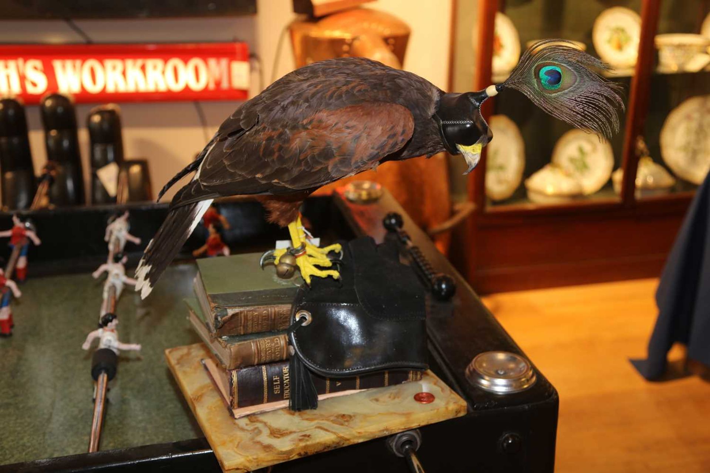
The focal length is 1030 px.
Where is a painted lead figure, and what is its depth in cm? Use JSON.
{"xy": [113, 281], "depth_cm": 152.9}
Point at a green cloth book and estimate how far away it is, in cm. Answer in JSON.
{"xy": [243, 295], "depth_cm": 121.6}
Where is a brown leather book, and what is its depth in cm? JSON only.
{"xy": [279, 384], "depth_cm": 120.6}
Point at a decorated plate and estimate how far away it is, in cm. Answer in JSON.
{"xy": [504, 158], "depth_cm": 261.7}
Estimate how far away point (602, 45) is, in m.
2.56
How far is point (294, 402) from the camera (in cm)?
119.6
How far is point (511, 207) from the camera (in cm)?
258.1
